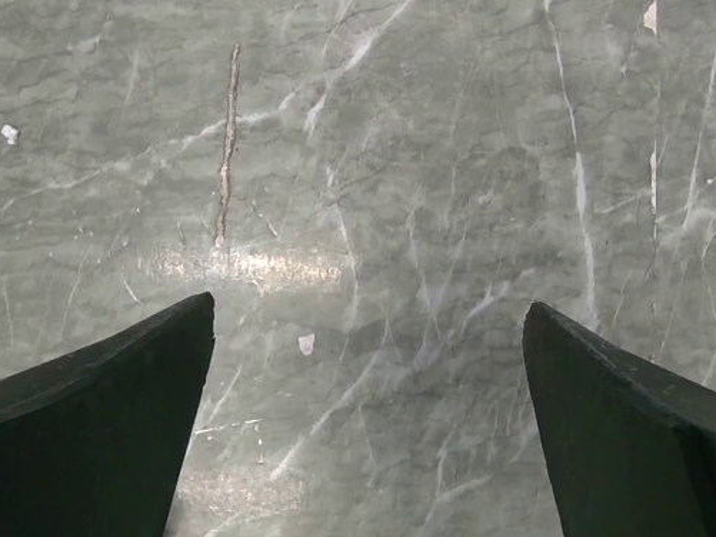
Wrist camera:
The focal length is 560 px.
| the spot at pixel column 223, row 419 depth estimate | 28.7 cm |
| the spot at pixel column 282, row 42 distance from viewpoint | 28.9 cm |
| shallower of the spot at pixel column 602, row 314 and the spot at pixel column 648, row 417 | the spot at pixel column 648, row 417 |
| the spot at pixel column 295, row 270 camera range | 28.7 cm |
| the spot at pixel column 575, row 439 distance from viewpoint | 10.5 cm |
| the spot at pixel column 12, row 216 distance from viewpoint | 29.0 cm |
